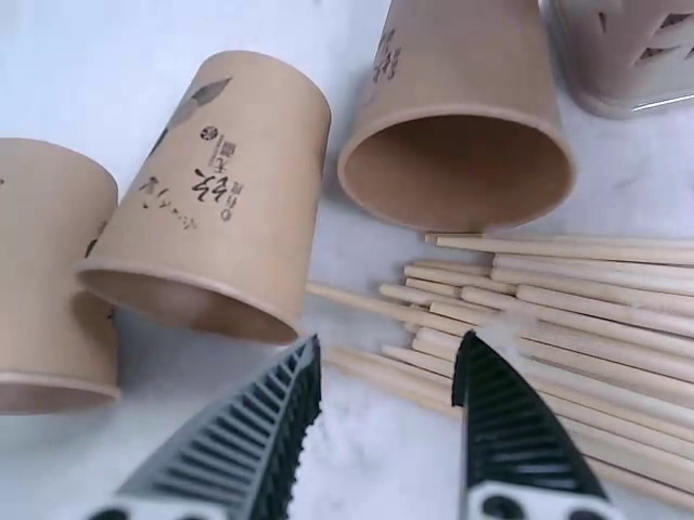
**Question:** From this photo, how wide is the brown paper cup at (203, 249) in centimeters? Digits only.
**Answer:** 5.8

**Question:** Give me the depth of the brown paper cup at (203, 249). In centimeters, please. Digits only.
**Answer:** 13.2

**Question:** Estimate the actual length of the brown paper cup at (203, 249). In centimeters, please. Digits only.
**Answer:** 10.3

